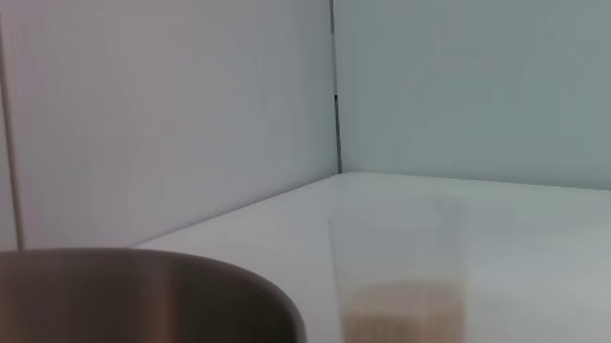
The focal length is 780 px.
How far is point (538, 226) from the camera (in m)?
0.638
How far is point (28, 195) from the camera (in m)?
0.549
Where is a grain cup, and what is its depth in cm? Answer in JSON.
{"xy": [396, 289], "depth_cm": 35.2}
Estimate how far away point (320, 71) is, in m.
0.854
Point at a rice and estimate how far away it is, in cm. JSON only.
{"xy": [401, 328], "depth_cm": 35.9}
